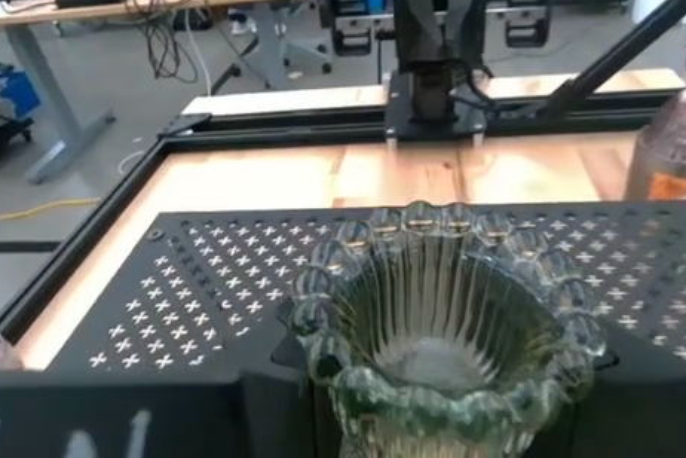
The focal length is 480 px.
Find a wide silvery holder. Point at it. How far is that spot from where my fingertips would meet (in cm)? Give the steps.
Where the fingertips would meet: pixel (418, 279), depth ≈ 11.0 cm
Wide silvery holder: pixel (447, 330), depth ≈ 7.4 cm
Ahead = object depth - fingertip depth = 7.4 - 11.0 = -3.6 cm
Right of the fingertips ≈ 0.1 cm
Down from the fingertips ≈ 0.2 cm
Total distance = sqrt(ahead^2 + right^2 + down^2) = sqrt((-3.6)^2 + 0.1^2 + 0.2^2) = 3.6 cm
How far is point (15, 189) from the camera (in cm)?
231.2
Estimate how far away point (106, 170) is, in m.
2.390
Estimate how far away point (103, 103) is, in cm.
308.8
